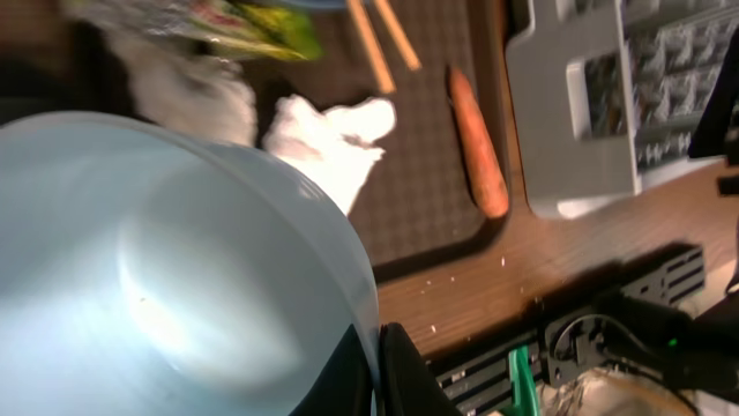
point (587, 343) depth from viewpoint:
37.3 cm.
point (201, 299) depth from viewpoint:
12.6 cm.
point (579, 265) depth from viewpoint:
40.6 cm.
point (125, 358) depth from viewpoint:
12.4 cm.
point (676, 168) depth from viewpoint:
40.9 cm.
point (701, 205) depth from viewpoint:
50.6 cm.
